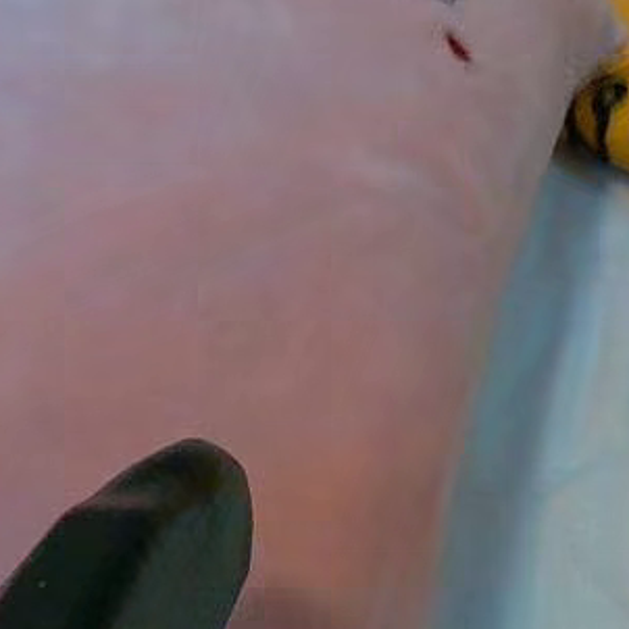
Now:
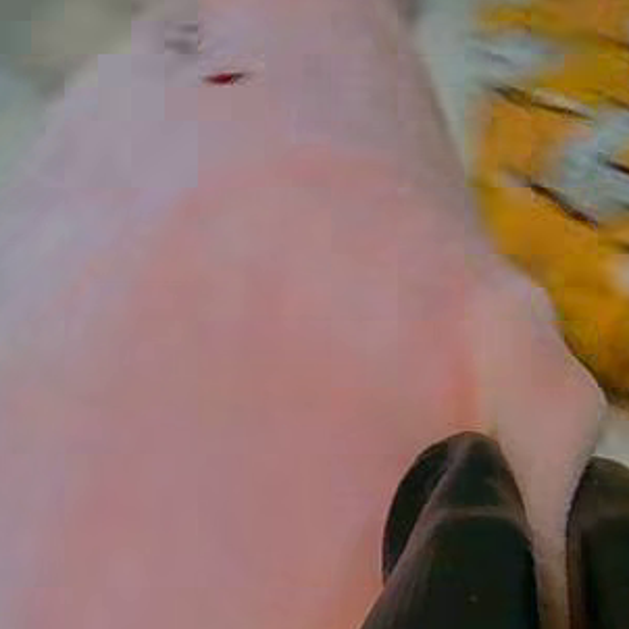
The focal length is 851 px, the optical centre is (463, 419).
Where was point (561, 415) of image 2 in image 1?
moved
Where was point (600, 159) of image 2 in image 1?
out of view
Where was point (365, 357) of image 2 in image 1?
out of view
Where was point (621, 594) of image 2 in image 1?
on the gripper
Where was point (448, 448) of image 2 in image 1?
on the gripper
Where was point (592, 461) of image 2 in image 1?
on the gripper
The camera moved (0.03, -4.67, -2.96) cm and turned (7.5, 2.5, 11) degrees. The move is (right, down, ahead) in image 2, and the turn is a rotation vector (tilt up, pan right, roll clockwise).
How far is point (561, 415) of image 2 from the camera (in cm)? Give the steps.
Same point in image 1: it moved, so can't triangulate
Estimated depth ≈ 9.5 cm
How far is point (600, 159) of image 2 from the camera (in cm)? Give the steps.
Same point in image 1: out of view, so can't triangulate
Estimated depth ≈ 57.3 cm
